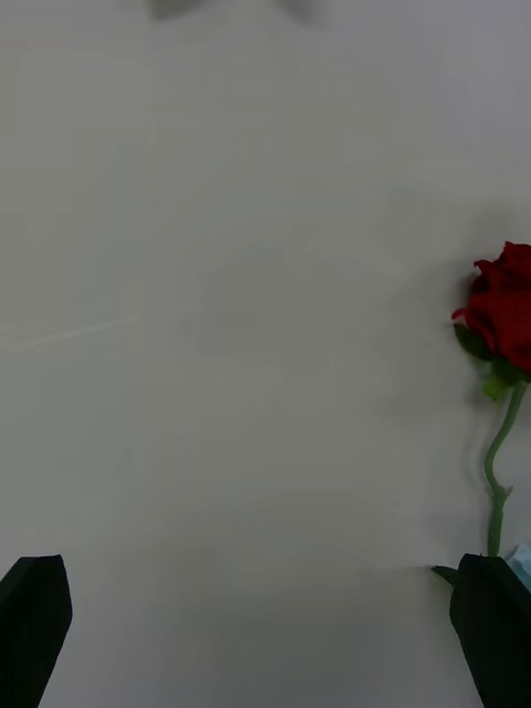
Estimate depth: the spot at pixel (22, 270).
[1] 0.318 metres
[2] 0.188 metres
2
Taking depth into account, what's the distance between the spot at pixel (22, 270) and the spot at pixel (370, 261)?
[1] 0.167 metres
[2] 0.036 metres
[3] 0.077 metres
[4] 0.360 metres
1
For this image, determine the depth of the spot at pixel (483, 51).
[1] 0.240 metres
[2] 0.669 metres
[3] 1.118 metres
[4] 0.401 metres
1
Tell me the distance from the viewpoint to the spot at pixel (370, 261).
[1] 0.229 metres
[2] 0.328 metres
1
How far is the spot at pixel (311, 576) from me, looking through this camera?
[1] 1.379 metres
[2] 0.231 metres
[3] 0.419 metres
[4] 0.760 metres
2
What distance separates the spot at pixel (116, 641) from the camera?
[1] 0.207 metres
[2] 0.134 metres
1
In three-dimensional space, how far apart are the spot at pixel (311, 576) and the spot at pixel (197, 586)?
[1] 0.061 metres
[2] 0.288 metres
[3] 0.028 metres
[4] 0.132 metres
1
